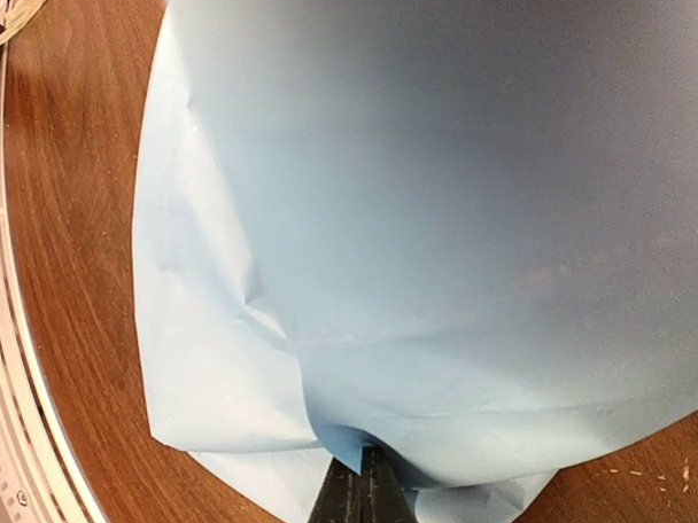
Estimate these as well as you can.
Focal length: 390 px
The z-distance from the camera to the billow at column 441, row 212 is 9 cm.
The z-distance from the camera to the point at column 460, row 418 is 8 cm.
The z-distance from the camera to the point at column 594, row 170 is 9 cm.
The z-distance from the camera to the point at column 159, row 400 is 12 cm.
